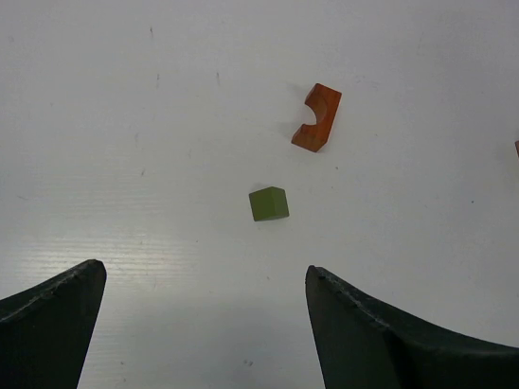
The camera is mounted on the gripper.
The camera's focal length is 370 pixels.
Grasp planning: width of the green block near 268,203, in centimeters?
3.6 cm
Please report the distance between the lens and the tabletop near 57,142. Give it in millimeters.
364 mm
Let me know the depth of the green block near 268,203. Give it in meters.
0.369 m
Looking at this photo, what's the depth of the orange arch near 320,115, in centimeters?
39.3 cm
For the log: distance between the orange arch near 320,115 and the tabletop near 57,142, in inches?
10.7 in
